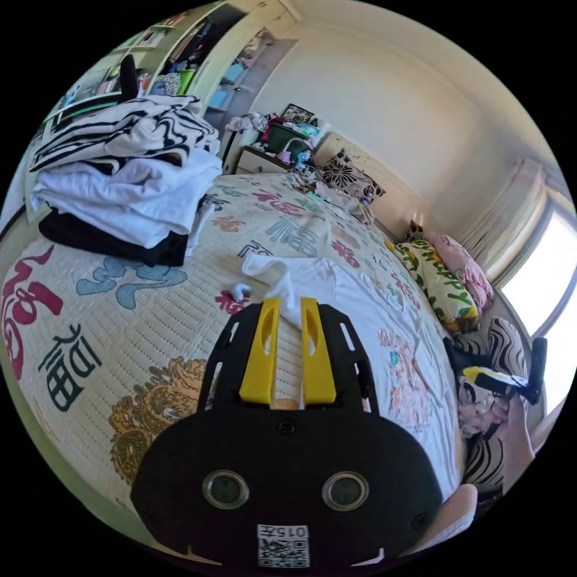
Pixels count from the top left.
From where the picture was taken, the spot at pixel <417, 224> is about 54.6 inches away.
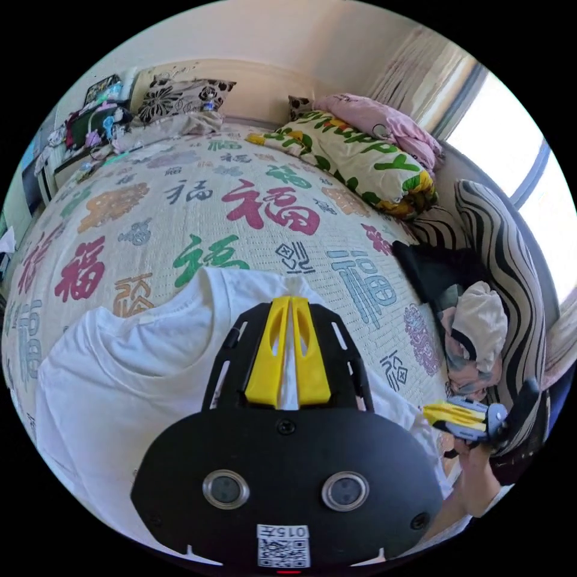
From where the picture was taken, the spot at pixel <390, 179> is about 17.6 inches away.
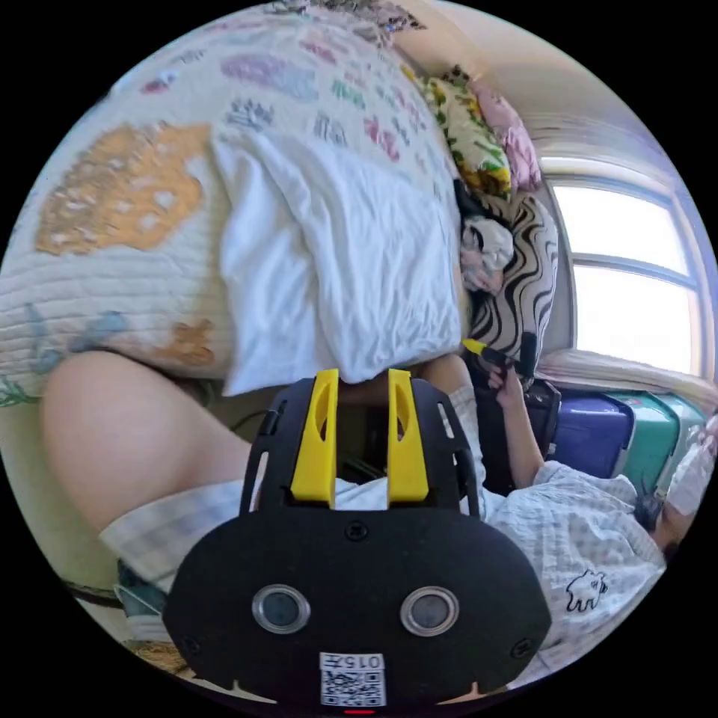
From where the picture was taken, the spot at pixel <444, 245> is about 18.2 inches away.
